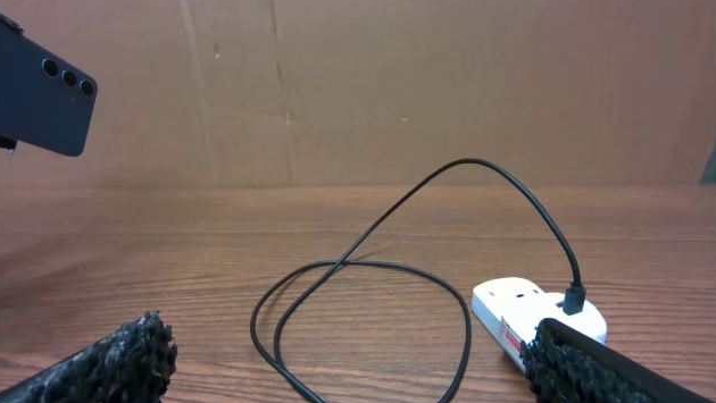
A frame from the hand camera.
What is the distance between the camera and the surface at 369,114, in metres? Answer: approximately 0.591 m
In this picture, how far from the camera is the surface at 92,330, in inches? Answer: approximately 13.9 in
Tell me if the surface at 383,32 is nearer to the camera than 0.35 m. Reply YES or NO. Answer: NO
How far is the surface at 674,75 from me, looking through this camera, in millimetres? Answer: approximately 526 mm
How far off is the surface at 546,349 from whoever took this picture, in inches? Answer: approximately 3.5 in
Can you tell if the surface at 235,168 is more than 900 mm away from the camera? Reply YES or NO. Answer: NO
